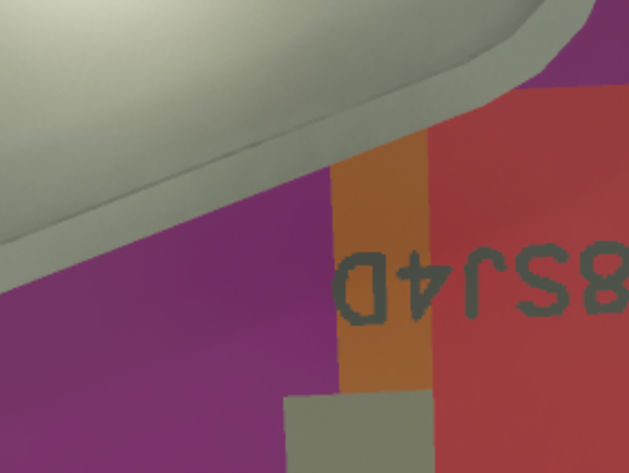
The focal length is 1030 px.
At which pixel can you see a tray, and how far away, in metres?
(56, 12), 0.158 metres

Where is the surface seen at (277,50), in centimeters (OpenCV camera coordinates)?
(-0.6, -2.9, 16.0)

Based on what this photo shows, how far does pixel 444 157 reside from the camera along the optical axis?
16.6cm

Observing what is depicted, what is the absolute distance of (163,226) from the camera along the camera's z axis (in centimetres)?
15.7

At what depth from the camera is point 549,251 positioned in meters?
0.169

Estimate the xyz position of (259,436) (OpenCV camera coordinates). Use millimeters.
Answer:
(-9, 34, 175)

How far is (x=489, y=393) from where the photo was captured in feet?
0.571

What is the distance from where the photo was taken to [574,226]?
0.553 ft

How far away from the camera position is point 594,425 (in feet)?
0.575

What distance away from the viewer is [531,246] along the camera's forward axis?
0.555 feet

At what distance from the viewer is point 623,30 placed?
0.534 feet
